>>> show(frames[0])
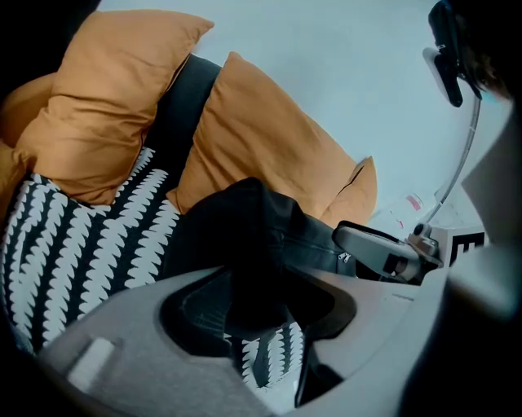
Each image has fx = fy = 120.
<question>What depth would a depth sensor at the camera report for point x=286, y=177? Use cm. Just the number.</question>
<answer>27</answer>
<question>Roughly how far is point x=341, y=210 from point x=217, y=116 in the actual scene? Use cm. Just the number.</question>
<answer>58</answer>
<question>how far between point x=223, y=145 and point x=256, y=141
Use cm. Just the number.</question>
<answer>6</answer>
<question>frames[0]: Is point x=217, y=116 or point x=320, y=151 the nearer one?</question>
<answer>point x=217, y=116</answer>
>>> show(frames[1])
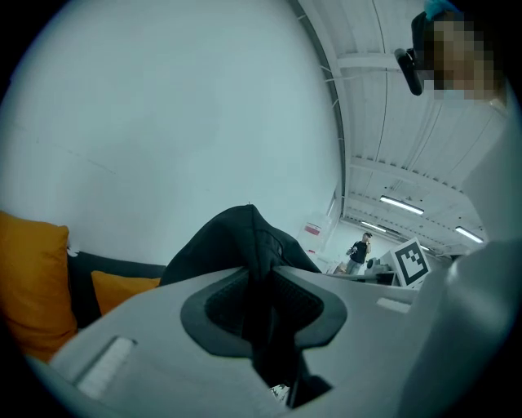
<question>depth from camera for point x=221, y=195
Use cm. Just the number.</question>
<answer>56</answer>
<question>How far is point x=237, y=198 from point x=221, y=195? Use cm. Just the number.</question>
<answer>10</answer>
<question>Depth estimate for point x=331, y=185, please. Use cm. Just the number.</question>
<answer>211</answer>
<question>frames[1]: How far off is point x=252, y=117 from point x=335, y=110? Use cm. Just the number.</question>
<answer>165</answer>
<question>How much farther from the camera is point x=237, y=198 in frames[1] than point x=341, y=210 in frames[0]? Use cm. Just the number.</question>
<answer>13</answer>
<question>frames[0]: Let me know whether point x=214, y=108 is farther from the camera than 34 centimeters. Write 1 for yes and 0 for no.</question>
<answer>0</answer>
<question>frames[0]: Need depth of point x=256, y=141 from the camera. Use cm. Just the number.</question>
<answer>22</answer>
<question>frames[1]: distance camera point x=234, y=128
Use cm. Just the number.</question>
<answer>49</answer>
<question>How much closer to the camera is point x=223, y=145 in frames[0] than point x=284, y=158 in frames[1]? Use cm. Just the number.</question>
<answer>62</answer>
